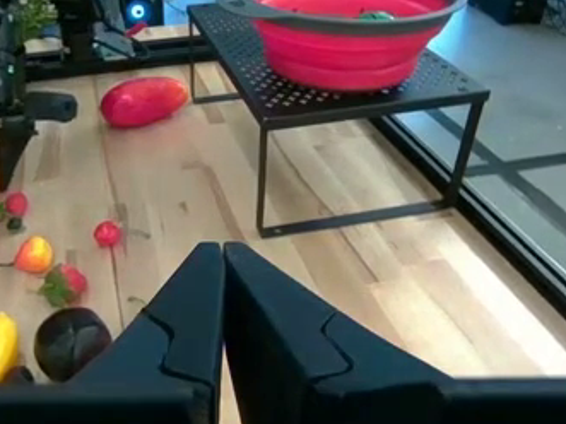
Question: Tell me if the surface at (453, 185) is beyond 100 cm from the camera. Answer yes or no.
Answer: no

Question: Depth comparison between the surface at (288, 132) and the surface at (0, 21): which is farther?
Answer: the surface at (288, 132)

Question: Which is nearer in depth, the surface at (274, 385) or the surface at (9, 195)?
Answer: the surface at (274, 385)

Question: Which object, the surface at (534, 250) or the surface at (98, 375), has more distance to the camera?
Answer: the surface at (534, 250)

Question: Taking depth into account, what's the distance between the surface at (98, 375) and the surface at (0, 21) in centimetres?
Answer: 57.3 cm

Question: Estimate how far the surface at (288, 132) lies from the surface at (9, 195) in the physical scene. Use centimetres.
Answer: 35.3 cm

